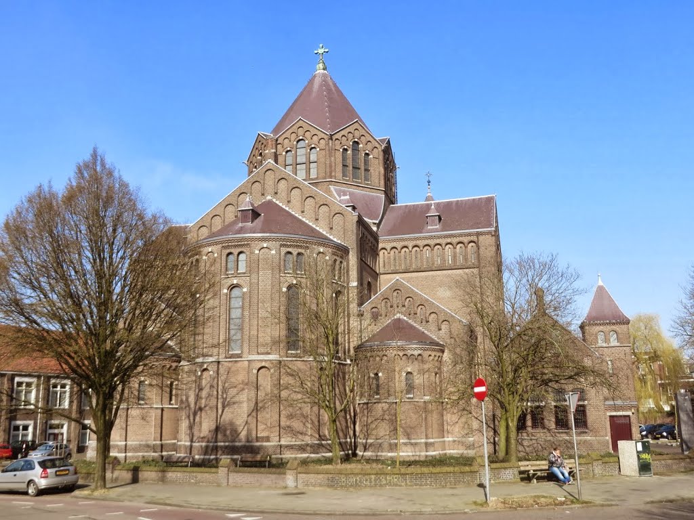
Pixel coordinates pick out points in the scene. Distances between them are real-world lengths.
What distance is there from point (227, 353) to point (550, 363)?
653 inches

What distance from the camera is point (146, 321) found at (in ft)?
79.4

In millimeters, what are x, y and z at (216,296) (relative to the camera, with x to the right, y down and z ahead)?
(-7108, 1976, 35000)

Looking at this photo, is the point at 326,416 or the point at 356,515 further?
the point at 326,416

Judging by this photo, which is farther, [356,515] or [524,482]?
[524,482]

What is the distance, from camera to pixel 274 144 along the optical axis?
47781 mm

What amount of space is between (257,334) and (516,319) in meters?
13.4

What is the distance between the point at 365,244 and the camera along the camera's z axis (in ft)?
140

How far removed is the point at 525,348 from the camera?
98.1 feet

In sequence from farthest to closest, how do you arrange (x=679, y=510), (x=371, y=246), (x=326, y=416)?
(x=371, y=246) → (x=326, y=416) → (x=679, y=510)

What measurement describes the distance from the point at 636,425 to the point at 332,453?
74.2 ft

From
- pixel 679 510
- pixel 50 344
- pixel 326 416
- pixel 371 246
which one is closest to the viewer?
pixel 679 510

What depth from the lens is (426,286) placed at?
44312 mm

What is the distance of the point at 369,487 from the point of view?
2216 centimetres

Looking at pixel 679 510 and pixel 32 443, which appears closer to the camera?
pixel 679 510

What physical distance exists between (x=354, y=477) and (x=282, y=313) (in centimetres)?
1369

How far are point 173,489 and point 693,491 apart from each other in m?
17.6

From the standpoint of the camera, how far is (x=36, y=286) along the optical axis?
21875mm

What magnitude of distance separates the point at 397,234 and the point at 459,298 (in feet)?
23.4

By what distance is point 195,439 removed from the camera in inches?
1339

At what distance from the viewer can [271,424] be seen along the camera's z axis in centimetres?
3294

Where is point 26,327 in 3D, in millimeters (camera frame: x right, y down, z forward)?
(-11256, 2365, 22531)

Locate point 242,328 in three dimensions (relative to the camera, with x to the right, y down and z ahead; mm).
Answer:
(-5675, 3691, 34812)
